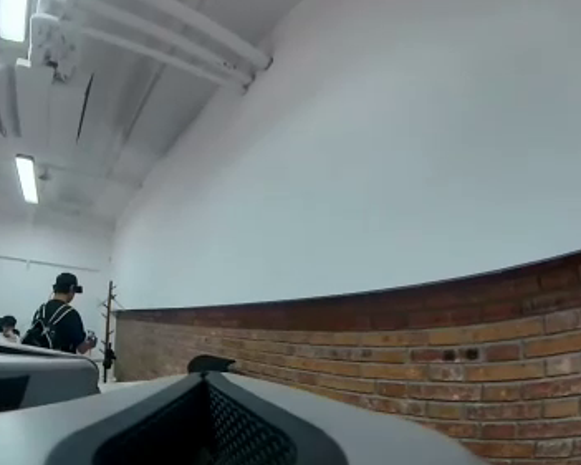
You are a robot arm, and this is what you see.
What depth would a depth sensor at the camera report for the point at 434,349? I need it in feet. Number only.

2.5

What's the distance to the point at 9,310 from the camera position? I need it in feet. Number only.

6.5

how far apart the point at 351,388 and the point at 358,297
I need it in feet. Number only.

1.1

